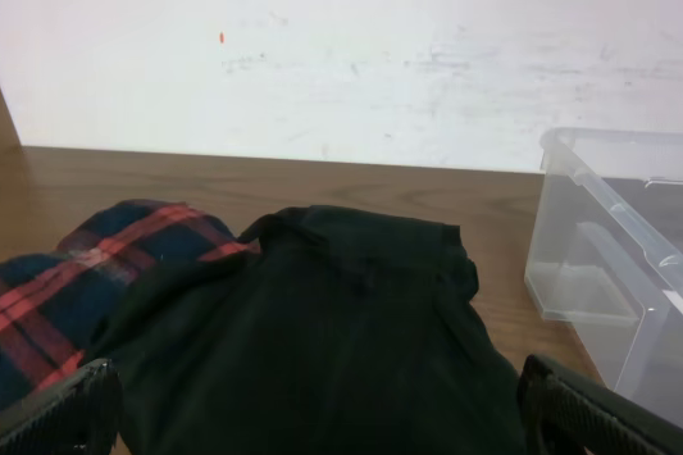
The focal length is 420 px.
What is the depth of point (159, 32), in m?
0.541
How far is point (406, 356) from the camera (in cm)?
26.1
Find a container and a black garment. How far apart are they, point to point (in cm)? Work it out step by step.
Container: at (623, 255), depth ≈ 23.7 cm
Black garment: at (299, 351), depth ≈ 26.0 cm
Offset across the image ≈ 19.7 cm
Depth offset = 26.0 - 23.7 = 2.3 cm
Distance = √(offset across the image² + depth offset²) = √(19.7² + 2.3²) = 19.8 cm
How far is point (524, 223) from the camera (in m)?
0.472
